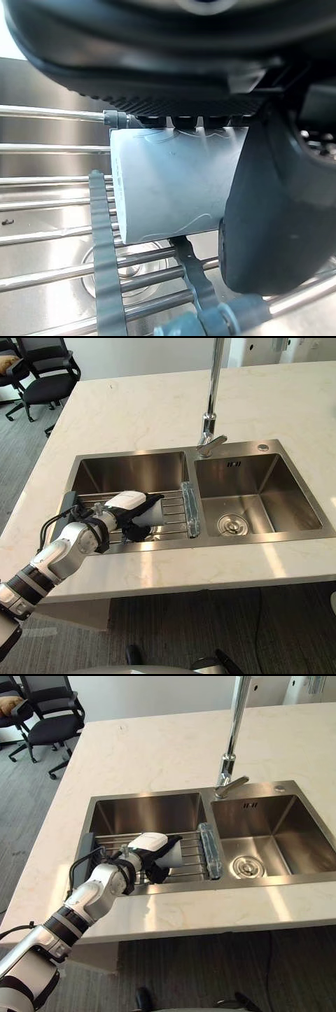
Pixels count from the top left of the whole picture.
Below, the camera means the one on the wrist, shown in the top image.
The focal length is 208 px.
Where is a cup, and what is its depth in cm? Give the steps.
Location: (168, 183)
Opposite edges: (178, 131), (182, 235)
Size in pixels = √((182 − 178)² + (235 − 131)²) = 104 px
Physical size ≈ 5.0 cm
Depth = focal length × physical size / size in pixels = 208 × 5.0 / 104 = 10.0 cm
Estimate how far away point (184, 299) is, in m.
0.096
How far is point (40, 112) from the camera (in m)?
0.165
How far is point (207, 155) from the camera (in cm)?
9.7
